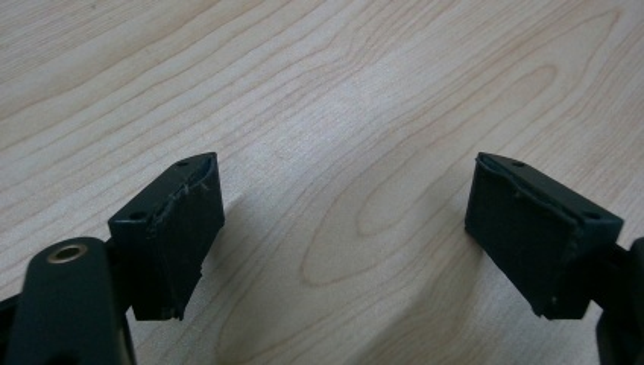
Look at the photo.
Measured from the camera, the closer of the point at x=25, y=63 and the point at x=187, y=209 is the point at x=187, y=209.
The distance separating the point at x=386, y=122 and the point at x=184, y=96 is roughly seventy-five millimetres.
The point at x=99, y=225 sits one hundred one millimetres from the camera.
